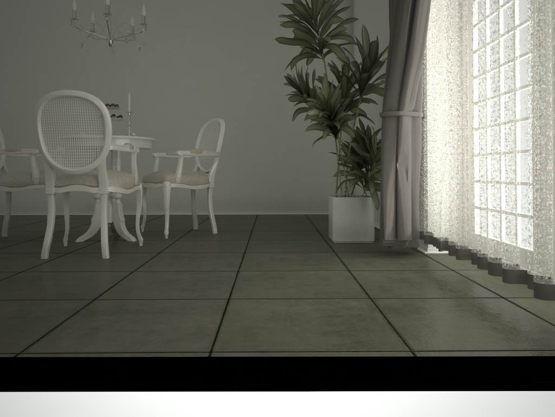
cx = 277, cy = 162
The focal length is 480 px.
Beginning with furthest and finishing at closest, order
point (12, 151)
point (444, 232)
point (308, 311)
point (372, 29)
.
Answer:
point (372, 29)
point (12, 151)
point (444, 232)
point (308, 311)

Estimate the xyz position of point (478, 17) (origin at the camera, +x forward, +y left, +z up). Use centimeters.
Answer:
(224, -94, 68)

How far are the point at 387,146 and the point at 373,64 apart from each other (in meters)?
0.69

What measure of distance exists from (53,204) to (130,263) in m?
0.68

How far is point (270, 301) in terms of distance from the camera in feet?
6.72

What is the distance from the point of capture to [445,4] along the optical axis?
107 inches

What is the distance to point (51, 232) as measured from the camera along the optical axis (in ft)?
10.1

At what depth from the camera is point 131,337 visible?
1.60 meters

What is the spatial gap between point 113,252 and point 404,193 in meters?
2.01

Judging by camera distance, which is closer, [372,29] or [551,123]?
[551,123]

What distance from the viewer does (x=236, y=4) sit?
6.30 meters

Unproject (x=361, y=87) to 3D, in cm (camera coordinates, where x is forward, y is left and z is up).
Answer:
(360, -63, 57)

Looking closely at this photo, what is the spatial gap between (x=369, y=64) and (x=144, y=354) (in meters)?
2.59

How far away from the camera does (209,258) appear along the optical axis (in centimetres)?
307

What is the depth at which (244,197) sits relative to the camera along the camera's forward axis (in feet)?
20.5

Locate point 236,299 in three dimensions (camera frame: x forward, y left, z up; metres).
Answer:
(2.07, 0.18, -0.59)

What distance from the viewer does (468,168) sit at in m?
2.46

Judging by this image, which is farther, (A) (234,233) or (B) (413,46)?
(A) (234,233)

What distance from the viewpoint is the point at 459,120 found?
8.07 feet

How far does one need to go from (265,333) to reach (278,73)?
4.97 metres

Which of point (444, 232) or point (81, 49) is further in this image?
point (81, 49)

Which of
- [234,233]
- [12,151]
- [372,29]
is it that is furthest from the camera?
[372,29]

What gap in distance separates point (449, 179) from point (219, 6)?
460 centimetres
